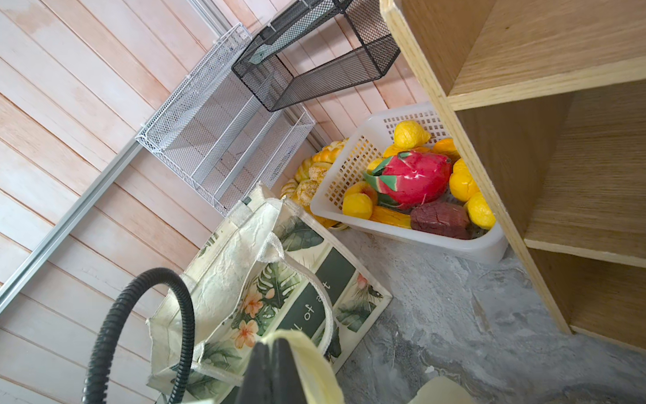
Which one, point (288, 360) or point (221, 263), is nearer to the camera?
point (288, 360)

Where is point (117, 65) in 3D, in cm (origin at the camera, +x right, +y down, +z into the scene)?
(-46.7, -29.2, 58.7)

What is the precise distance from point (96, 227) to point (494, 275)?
749mm

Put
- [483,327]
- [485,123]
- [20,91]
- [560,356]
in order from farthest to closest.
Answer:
[20,91] > [483,327] > [560,356] > [485,123]

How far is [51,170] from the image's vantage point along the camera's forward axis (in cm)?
53.2

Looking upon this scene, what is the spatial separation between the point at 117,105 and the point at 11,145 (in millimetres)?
215

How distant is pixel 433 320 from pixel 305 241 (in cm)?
21.0

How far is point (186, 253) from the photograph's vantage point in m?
0.727

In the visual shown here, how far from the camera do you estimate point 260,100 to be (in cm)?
65.5

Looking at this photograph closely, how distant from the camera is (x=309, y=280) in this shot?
43.9 centimetres

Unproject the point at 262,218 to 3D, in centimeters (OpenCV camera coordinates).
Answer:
(-9.1, 2.2, 42.1)

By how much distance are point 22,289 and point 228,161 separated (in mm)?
504

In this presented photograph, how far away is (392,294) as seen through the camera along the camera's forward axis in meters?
0.528

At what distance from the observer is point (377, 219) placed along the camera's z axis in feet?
1.879

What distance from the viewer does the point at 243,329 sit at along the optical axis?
0.408 meters

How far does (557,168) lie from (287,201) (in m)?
0.270

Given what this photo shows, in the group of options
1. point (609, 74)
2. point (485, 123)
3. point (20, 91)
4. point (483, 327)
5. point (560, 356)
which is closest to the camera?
point (609, 74)

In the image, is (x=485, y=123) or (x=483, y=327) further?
(x=483, y=327)

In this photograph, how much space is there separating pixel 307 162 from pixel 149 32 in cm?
51.3

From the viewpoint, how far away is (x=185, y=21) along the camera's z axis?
66.9 centimetres

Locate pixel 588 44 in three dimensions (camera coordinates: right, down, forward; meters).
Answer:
(0.120, -0.069, 0.162)

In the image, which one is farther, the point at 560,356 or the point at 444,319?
the point at 444,319

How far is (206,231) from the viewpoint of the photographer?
2.468 ft
